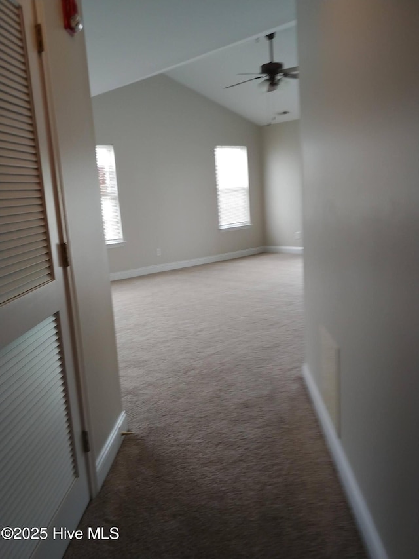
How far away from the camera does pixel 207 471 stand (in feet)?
6.49

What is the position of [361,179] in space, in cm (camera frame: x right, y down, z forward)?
(51, -34, 141)

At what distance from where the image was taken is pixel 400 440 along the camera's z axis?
1.17 m

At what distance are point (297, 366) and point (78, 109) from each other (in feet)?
7.34

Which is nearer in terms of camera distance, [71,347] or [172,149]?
[71,347]

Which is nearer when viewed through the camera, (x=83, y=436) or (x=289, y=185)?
(x=83, y=436)

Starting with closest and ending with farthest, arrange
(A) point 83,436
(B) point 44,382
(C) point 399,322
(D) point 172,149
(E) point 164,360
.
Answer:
(C) point 399,322 → (B) point 44,382 → (A) point 83,436 → (E) point 164,360 → (D) point 172,149

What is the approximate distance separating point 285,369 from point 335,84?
2003 millimetres

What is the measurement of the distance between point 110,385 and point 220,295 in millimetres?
3262

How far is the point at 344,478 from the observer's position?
1.82 metres

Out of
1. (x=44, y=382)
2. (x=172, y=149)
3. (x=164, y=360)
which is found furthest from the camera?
(x=172, y=149)

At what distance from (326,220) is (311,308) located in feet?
2.42

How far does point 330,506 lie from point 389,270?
1085 millimetres

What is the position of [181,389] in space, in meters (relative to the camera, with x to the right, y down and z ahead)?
(-0.19, 0.75, 2.85)

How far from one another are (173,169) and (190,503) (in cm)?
611

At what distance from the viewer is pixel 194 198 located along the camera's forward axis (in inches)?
296

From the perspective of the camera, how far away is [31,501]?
1.32 meters

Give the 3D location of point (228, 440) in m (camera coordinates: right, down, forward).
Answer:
(0.10, 0.85, 2.21)

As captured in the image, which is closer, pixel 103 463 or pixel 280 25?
pixel 103 463

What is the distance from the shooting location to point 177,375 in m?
3.07

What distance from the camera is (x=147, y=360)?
135 inches

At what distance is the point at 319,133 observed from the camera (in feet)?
6.66

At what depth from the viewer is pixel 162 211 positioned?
712cm
